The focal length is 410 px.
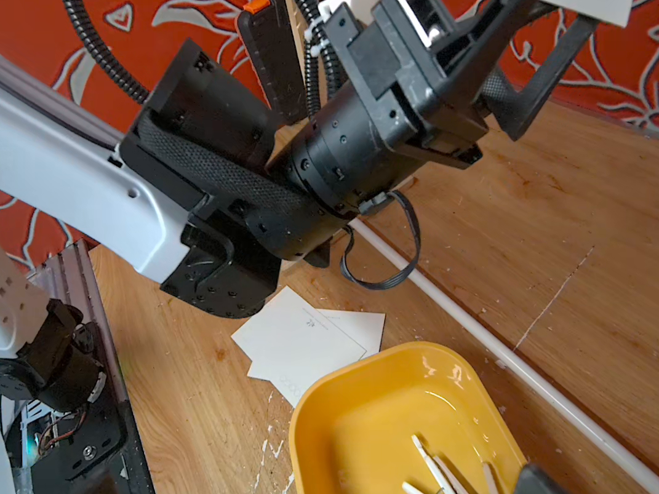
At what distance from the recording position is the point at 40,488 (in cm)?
43.8

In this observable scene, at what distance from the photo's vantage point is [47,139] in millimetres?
216

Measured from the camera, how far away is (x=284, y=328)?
1.631 feet

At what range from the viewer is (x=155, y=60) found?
667 millimetres

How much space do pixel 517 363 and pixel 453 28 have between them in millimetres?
303

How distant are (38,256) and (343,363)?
1.952ft

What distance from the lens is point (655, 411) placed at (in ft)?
1.160

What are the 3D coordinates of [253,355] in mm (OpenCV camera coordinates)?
(-90, 119, 482)

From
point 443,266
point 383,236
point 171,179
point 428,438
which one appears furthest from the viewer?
point 383,236

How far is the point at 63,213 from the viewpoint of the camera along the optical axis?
235mm

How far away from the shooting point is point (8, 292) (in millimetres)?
364

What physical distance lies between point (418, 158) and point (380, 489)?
11.10 inches

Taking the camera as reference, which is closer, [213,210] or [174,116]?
[174,116]

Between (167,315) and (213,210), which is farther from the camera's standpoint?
(167,315)

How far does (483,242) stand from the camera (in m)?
0.509

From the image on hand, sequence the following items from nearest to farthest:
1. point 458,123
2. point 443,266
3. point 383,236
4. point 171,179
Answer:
1. point 458,123
2. point 171,179
3. point 443,266
4. point 383,236

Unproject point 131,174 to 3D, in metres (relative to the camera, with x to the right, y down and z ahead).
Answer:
(-0.110, -0.038, 0.227)

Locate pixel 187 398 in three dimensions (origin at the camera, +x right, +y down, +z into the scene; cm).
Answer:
(-16.4, 16.3, 46.8)

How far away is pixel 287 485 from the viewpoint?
384mm

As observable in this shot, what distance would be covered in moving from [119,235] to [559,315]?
0.410 metres

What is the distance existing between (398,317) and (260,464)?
0.204 meters

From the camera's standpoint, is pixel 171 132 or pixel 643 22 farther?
pixel 643 22

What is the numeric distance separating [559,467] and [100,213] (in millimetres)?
387
